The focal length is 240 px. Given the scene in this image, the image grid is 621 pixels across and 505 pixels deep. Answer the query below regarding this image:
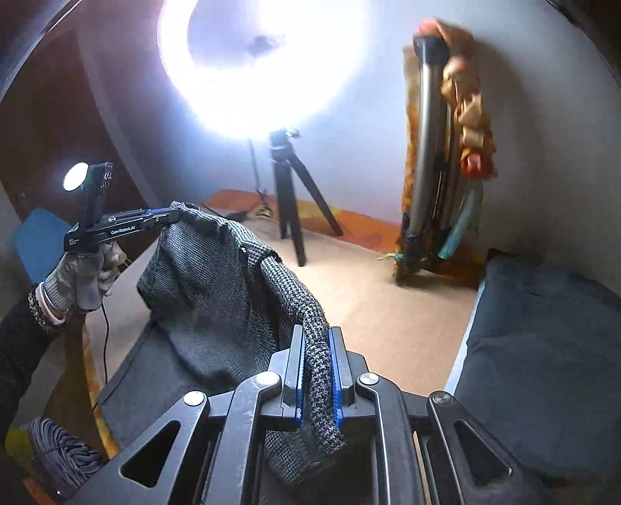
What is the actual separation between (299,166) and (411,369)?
292mm

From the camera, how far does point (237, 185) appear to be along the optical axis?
2.073 ft

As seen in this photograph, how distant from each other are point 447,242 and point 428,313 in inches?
3.55

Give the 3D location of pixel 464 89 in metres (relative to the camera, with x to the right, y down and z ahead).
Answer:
(0.137, -0.164, 0.138)

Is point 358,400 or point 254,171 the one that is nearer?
point 358,400

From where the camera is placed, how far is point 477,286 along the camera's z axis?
0.908 ft

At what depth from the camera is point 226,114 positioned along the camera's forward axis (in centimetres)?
26.7

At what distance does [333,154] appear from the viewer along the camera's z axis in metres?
0.365

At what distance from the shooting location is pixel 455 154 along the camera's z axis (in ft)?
0.642

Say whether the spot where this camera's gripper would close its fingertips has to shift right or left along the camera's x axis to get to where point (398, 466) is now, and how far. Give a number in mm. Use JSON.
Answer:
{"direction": "right", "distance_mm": 19}

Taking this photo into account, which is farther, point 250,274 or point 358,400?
point 250,274

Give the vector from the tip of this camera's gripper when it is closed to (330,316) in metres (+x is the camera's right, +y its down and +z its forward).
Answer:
(0.021, 0.022, 0.176)

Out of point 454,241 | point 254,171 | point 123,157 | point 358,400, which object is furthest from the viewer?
point 123,157

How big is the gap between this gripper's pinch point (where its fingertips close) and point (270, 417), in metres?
0.068

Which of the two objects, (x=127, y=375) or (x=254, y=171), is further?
(x=254, y=171)

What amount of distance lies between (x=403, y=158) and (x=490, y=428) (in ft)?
1.083

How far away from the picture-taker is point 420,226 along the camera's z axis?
257 mm

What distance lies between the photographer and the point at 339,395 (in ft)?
0.236

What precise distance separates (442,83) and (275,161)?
23.0 centimetres

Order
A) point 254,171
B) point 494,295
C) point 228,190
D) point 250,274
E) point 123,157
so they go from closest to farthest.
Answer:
point 250,274 → point 494,295 → point 254,171 → point 228,190 → point 123,157

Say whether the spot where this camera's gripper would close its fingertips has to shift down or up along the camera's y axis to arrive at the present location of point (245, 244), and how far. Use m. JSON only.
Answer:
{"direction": "up", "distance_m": 0.057}

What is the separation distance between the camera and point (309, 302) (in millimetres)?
130

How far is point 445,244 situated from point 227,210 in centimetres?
51.1

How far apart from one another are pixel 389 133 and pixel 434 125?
0.348 ft

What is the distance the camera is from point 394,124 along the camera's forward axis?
26.3cm

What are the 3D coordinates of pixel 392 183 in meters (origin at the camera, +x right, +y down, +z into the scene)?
(0.119, -0.132, 0.333)

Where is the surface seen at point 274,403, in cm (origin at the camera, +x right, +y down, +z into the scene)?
(-1.3, 4.4, 7.0)
